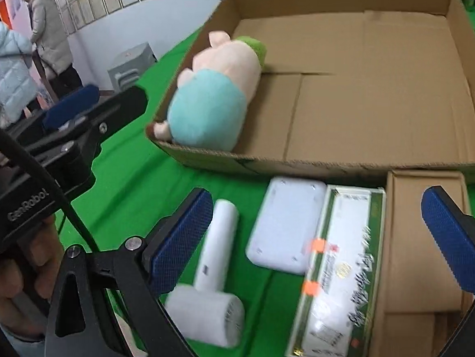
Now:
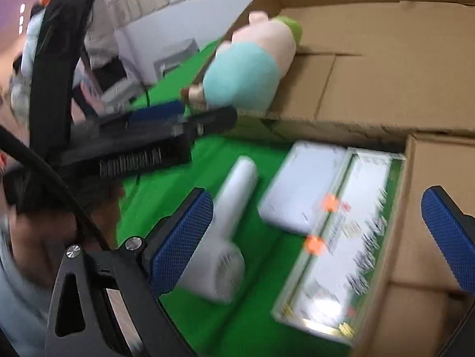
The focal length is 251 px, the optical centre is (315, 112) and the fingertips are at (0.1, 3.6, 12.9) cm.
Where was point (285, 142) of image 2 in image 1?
[259, 176]
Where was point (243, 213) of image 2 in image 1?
[231, 256]
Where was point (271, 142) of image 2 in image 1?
[245, 175]
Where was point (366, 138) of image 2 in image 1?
[344, 174]
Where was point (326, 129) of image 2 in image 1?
[303, 168]
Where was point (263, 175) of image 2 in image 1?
[244, 213]
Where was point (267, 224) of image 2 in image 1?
[257, 266]
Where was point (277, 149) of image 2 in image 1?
[252, 182]
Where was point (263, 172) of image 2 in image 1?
[243, 210]
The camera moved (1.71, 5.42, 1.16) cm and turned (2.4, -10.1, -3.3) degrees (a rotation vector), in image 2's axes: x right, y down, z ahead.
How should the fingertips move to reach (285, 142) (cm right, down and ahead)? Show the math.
Same point in image 1: (259, 176)
Lens distortion: small
Without the rotation = (259, 176) rotated by (-2.4, 10.1, 3.3) degrees = (300, 184)
Disparity in y = 184 - 142 = 42 px
Pixels from centre = 184 - 112 = 72 px
Depth = (focal length * move down - pixels from centre * move ahead) / disparity = (251 * 5.42 - 72 * 1.16) / 42 = (1360.42 - 83.52) / 42 = 1276.9 / 42 = 30.4 cm
Right of the camera: about -3.7 cm
Down from the camera: about 3.8 cm
Offset = (right, down, depth) - fingertips = (-3.7, 3.8, 30.4) - (0.1, 3.6, 12.9) = (-3.8, 0.2, 17.5) cm
Between the fingers? no
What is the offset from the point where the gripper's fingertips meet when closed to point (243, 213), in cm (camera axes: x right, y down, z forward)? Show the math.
Same point in image 1: (231, 256)
Lens distortion: too large to triangulate
Depth: about 23.6 cm
Right of the camera: about -7.4 cm
Down from the camera: about 10.4 cm
Offset = (right, down, depth) - fingertips = (-7.4, 10.4, 23.6) - (0.1, 3.6, 12.9) = (-7.5, 6.8, 10.7) cm
Between the fingers? no
